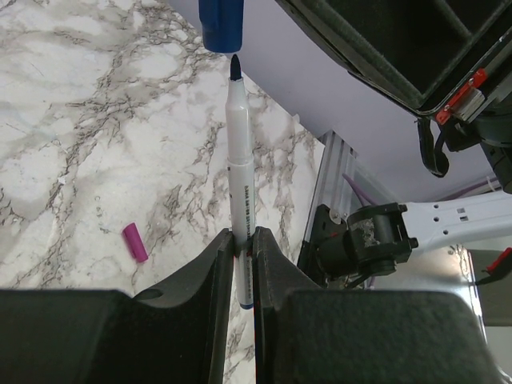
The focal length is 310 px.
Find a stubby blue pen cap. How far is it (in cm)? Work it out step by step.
Position in the image: (221, 16)
Opposite edges: (202, 26), (242, 26)
Size in pixels = 242 - 202 = 40 px
Physical size ≈ 1.0 cm
Distance = focal length × physical size / size in pixels = 310 × 1.0 / 40 = 7.8 cm
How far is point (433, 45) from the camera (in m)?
0.096
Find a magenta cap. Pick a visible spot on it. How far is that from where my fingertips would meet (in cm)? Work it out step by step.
Where the fingertips would meet: pixel (243, 235), depth ≈ 14.9 cm
Magenta cap: pixel (130, 232), depth ≈ 32.6 cm
Ahead = object depth - fingertip depth = 32.6 - 14.9 = 17.7 cm
Right of the fingertips ≈ -12.6 cm
Down from the fingertips ≈ 1.9 cm
Straight-line distance = √(ahead² + right² + down²) = √(17.7² + (-12.6)² + 1.9²) = 21.8 cm
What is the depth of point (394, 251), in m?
0.378
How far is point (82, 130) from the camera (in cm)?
34.8
